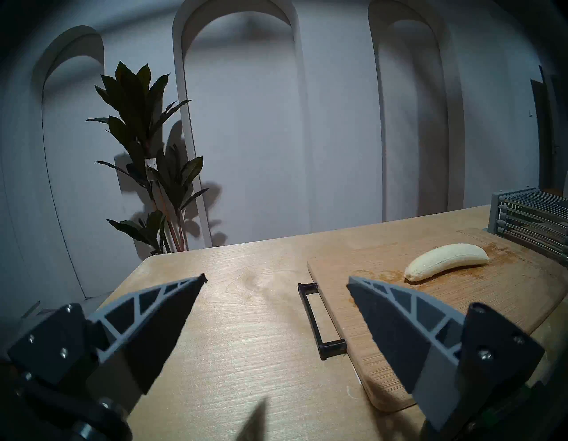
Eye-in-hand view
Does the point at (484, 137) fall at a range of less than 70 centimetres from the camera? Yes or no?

No

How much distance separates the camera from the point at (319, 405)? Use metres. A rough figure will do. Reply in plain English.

The depth of the point at (319, 405) is 0.15 metres.

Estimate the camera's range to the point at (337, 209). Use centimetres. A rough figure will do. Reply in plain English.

Looking through the camera, the point at (337, 209) is about 153 centimetres away.

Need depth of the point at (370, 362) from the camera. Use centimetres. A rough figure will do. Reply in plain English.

The range from the camera to the point at (370, 362) is 17 centimetres.

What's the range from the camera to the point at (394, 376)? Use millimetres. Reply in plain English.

The camera sees the point at (394, 376) at a depth of 152 millimetres.

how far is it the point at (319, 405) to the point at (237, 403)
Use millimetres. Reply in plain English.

Taking depth into account, the point at (319, 405) and the point at (237, 403) are 69 millimetres apart.

